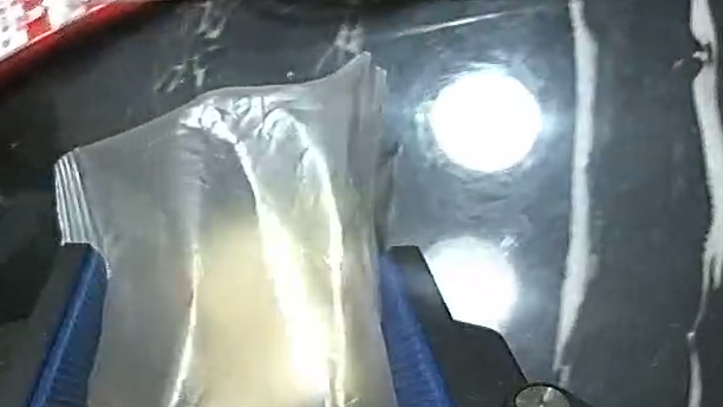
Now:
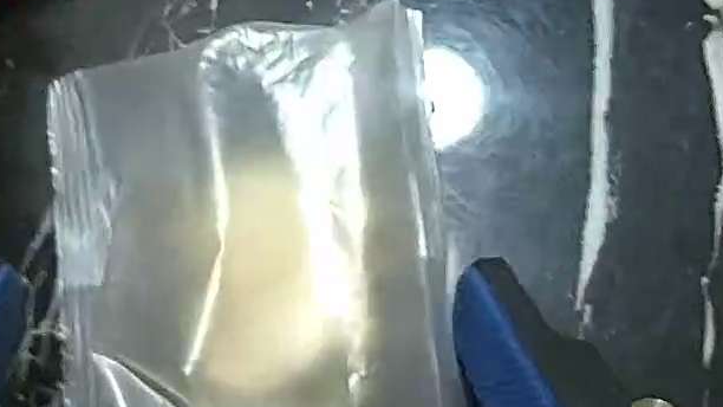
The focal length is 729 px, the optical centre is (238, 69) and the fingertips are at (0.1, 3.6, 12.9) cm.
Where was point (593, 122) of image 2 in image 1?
[574, 176]
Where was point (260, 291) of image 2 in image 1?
[239, 339]
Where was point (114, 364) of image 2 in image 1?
out of view
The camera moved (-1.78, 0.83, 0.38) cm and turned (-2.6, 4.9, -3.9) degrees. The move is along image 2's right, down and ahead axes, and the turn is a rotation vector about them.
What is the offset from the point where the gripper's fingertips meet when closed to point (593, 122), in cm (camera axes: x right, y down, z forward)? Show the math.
Same point in image 1: (574, 176)
Lens distortion: large, but it mostly cancels out here
Corrected for the turn = (574, 176) rotated by (2.6, -4.9, 3.9) degrees = (493, 159)
Shift in x = 493 − 593 = -100 px
Pixels from centre = 493 − 238 = 255 px
Depth = (focal length × move right − pixels from centre × move ahead) ÷ shift = (729 × (-1.78) − 255 × 0.38) ÷ (-100) = (-1297.62 − 96.9) ÷ (-100) = -1394.52 ÷ (-100) = 13.9 cm
Right of the camera ≈ 7.4 cm
Down from the camera ≈ 1.1 cm
From the fingertips = (right, down, depth) − fingertips = (7.4, 1.1, 13.9) − (0.1, 3.6, 12.9) = (7.3, -2.5, 1.0) cm
Is that point where the fingertips would close? no
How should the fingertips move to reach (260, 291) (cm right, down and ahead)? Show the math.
Same point in image 1: (239, 339)
Lens distortion: small
Corrected for the turn = (239, 339) rotated by (2.6, -4.9, 3.9) degrees = (160, 300)
Shift in x = 160 − 260 = -100 px
Pixels from centre = 160 − 238 = -78 px
Depth = (focal length × move right − pixels from centre × move ahead) ÷ shift = (729 × (-1.78) − (-78) × 0.38) ÷ (-100) = (-1297.62 − (-29.64)) ÷ (-100) = -1267.98 ÷ (-100) = 12.7 cm
Right of the camera = (x − centre x) × depth ÷ focal length = (260 − 238) × 12.7 ÷ 729 = 0.4 cm
Down from the camera = (y − centre y) × depth ÷ focal length = (291 − 69) × 12.7 ÷ 729 = 3.9 cm
From the fingertips = (right, down, depth) − fingertips = (0.4, 3.9, 12.7) − (0.1, 3.6, 12.9) = (0.3, 0.3, -0.2) cm
Is that point where the fingertips would close? yes
